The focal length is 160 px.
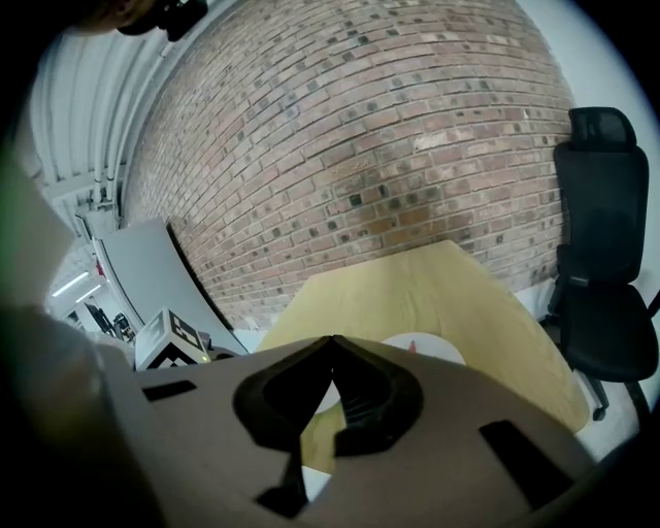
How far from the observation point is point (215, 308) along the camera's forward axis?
1194 mm

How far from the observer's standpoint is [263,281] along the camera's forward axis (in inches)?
33.33

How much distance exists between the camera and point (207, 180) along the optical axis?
0.662 metres

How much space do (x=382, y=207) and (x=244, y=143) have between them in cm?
64.9

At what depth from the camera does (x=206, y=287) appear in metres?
1.081

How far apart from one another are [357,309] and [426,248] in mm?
359

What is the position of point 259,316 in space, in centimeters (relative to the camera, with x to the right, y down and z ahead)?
(-51.3, 40.5, 101.3)

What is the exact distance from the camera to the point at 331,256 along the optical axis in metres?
0.670

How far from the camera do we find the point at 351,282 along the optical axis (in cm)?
52.7

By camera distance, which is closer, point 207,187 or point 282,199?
point 282,199

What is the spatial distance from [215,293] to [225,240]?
577mm

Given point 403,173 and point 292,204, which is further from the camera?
point 292,204

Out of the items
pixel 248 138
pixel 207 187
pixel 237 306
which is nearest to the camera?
pixel 248 138

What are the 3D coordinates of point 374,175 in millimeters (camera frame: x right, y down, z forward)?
(152, -292, 494)

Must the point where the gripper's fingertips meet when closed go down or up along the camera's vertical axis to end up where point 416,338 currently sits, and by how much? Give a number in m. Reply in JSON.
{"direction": "down", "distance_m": 0.080}

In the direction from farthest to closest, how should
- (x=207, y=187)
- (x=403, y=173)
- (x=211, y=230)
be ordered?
(x=211, y=230)
(x=207, y=187)
(x=403, y=173)

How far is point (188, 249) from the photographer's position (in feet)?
3.132

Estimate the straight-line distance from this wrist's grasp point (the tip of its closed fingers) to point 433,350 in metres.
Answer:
0.206

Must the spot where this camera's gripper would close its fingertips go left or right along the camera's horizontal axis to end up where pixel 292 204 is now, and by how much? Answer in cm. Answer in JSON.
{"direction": "left", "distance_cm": 15.4}

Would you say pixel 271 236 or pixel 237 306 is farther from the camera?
pixel 237 306

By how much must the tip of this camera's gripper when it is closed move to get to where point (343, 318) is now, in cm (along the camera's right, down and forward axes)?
(3.8, 9.3, 26.4)

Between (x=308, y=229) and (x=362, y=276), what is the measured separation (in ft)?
0.979

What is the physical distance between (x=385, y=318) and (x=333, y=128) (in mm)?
614

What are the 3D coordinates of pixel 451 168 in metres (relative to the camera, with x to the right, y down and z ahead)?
(0.411, -0.312, 0.409)

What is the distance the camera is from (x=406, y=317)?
11.43 inches

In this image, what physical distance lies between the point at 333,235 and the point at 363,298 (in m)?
0.308

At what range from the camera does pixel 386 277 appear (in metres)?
0.458
